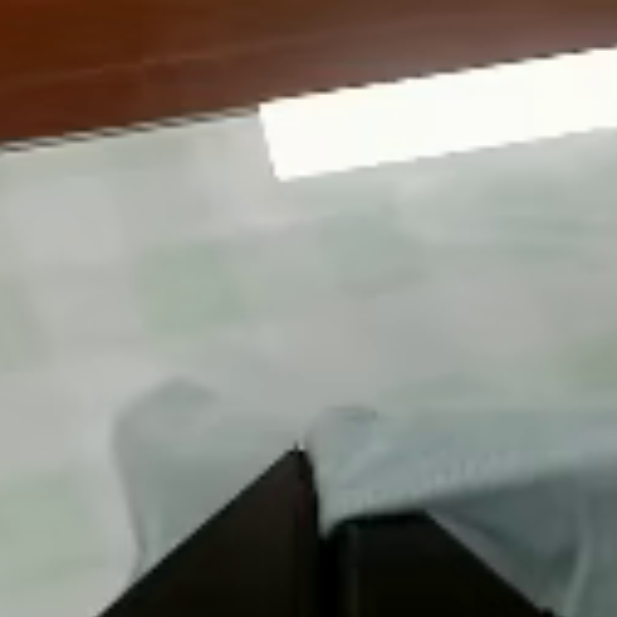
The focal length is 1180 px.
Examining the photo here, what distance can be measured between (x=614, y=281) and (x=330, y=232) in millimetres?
119

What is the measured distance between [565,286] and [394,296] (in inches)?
2.85

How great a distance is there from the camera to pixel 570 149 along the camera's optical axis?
513mm

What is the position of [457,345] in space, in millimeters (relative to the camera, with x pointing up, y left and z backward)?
(-14, -58, -454)

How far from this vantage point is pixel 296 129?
19.51 inches

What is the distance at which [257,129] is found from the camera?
0.493 metres

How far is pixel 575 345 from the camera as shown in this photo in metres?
0.462

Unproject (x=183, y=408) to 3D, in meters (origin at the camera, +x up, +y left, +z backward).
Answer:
(-0.036, 0.045, -0.425)

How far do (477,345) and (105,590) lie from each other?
0.552 feet

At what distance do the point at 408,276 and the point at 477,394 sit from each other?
0.184ft

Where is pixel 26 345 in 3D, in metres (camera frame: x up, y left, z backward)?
(-0.013, 0.102, -0.430)

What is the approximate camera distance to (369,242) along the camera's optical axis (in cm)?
47.3

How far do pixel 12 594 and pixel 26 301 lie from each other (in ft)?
0.369

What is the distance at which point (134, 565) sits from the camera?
1.289ft

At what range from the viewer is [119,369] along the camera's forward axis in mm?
429

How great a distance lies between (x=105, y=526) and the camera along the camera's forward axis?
0.397 m

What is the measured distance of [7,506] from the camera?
0.395m

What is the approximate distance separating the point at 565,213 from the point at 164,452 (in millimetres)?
200
